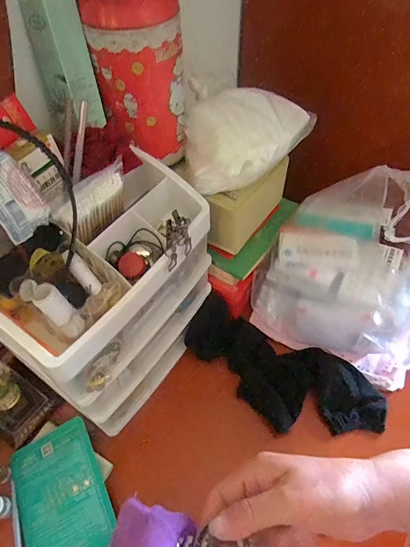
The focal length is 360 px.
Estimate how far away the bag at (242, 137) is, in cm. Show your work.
Opposite edges: (184, 126), (314, 126)
Actual size ≈ 16.2 cm
Size in pixels = 314 − 184 = 130 px
Depth = focal length × actual size / size in pixels = 360 × 16.2 / 130 = 44.9 cm
